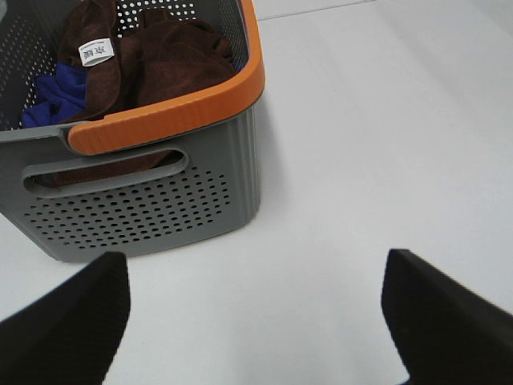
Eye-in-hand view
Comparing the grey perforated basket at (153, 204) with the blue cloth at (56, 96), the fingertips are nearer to the grey perforated basket.
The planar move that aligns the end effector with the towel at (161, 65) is 10 cm to the left and 3 cm up.
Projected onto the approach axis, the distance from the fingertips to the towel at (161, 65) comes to 35 cm.
